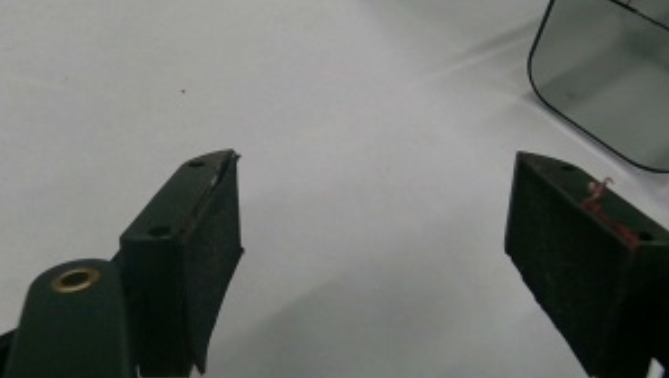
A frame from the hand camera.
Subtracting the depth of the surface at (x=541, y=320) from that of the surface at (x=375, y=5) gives 0.082 meters.
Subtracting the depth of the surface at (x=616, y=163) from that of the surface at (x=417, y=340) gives -0.039 meters.
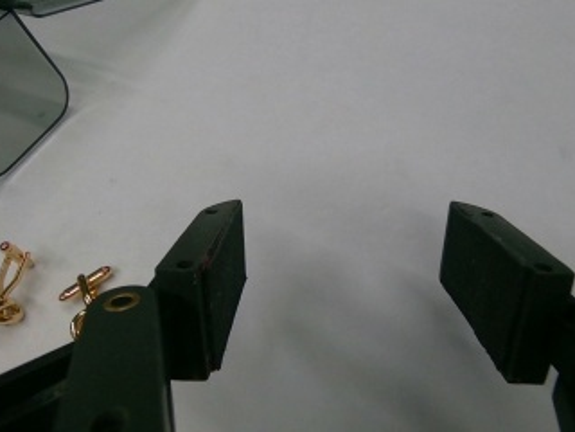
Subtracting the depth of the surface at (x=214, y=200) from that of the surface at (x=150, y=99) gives 0.038 meters.
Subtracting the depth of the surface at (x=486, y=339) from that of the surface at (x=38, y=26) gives 0.162 meters.
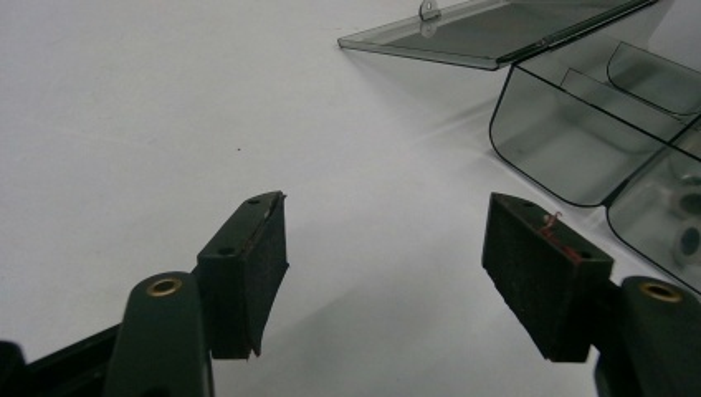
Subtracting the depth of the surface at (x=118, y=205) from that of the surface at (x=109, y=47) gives 0.081 meters.
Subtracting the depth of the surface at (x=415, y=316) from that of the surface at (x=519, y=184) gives 0.044 meters.
